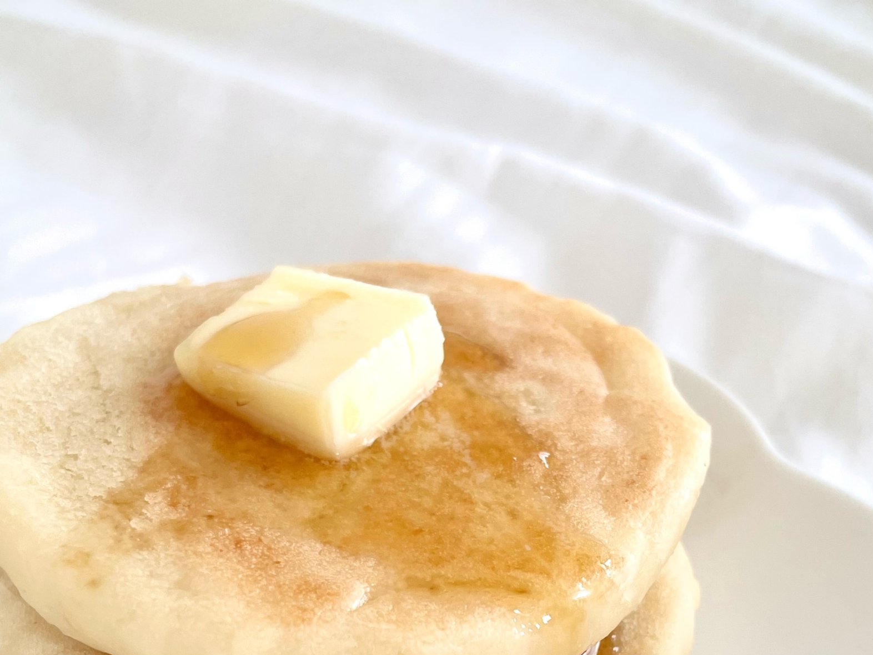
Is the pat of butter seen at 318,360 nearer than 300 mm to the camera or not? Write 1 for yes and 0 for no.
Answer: 1
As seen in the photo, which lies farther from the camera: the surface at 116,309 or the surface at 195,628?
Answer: the surface at 116,309
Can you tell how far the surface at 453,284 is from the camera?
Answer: roughly 269 mm
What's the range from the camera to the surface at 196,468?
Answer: roughly 221 mm
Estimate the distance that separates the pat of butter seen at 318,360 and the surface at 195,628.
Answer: roughly 42 mm
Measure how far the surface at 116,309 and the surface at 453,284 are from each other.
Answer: roughly 52 mm
